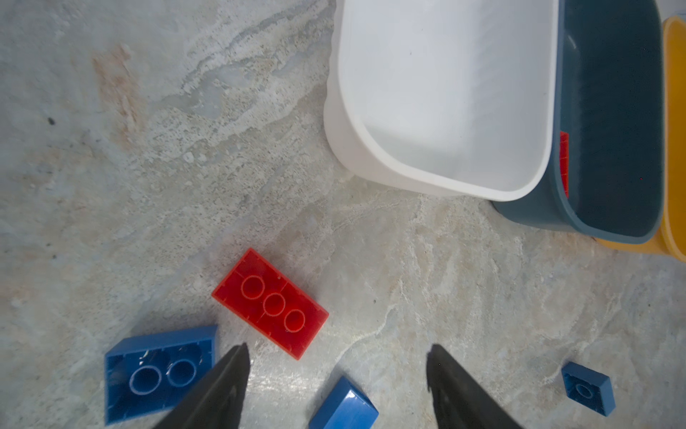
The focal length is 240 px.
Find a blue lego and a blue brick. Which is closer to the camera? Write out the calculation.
Blue lego: pixel (587, 385), depth ≈ 25.3 cm
Blue brick: pixel (346, 410), depth ≈ 16.4 cm
Comparison: 16.4 < 25.3
Closer: blue brick
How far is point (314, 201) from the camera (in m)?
0.178
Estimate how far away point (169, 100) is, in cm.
14.8
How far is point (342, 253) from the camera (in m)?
0.184
